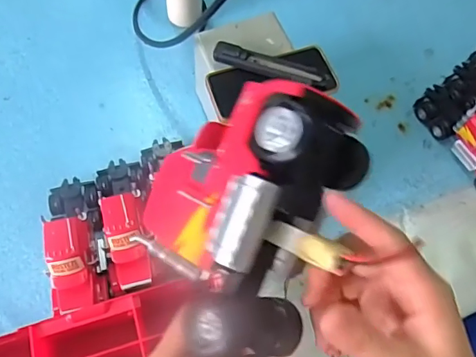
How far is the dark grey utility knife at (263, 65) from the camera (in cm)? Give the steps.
Opposite edges: (213, 50), (327, 83)
Actual size parallel to the image plane ≈ 15.7 cm
Size in the image = √((327 − 213)² + (83 − 50)²) = 119 px
Focal length ≈ 470 px
Distance = focal length × actual size / size in the image = 470 × 15.7 / 119 = 62.0 cm
